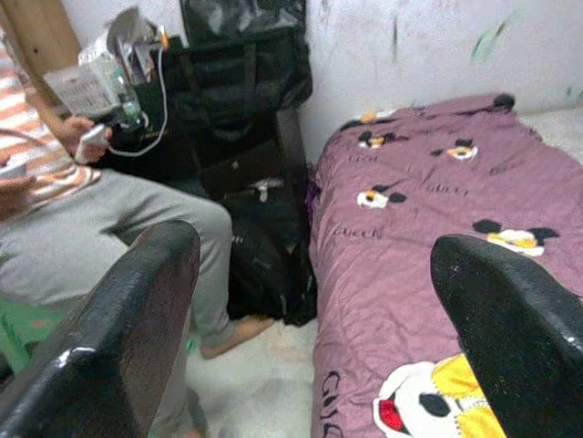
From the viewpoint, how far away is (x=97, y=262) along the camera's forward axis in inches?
27.73

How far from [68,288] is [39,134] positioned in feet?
1.199

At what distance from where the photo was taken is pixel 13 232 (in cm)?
70.3

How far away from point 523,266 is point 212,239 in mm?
953

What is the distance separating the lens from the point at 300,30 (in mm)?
1090

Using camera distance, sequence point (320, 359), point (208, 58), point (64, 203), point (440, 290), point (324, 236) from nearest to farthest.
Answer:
point (440, 290) → point (320, 359) → point (64, 203) → point (324, 236) → point (208, 58)

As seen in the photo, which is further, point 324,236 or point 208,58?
point 208,58

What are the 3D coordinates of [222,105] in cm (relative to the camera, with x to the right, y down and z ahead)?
(-21.2, -33.4, 109.9)

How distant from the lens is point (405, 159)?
1.133 meters

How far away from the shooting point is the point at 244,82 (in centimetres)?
107.3

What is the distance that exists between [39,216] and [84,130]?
261 mm

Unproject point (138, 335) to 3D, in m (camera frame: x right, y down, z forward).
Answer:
(-0.026, 0.020, 0.063)

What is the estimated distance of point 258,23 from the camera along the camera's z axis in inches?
52.07

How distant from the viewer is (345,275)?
727 millimetres

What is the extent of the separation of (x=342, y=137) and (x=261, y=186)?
0.378 m

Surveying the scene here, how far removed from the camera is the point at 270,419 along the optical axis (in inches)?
37.46

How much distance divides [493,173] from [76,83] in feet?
4.474

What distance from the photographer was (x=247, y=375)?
108.6 cm

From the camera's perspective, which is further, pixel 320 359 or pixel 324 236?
pixel 324 236

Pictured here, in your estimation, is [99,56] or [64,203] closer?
[64,203]

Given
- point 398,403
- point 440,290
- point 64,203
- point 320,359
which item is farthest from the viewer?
point 64,203

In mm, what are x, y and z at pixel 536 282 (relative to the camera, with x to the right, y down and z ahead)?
(44, 12, 68)

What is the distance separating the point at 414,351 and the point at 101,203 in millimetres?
716
